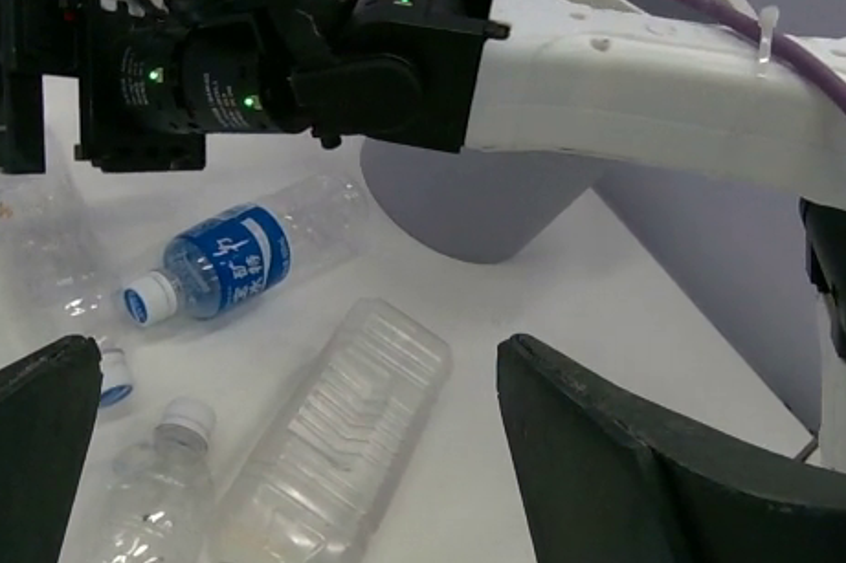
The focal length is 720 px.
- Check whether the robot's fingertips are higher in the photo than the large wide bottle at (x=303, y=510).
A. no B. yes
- B
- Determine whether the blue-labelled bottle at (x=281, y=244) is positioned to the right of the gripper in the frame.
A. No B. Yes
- A
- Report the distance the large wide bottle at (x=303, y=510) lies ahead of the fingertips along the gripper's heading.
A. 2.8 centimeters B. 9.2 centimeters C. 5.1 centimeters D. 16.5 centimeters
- C
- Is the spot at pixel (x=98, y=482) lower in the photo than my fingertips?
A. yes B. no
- A
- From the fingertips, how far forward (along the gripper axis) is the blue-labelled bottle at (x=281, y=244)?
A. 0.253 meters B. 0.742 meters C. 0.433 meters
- A
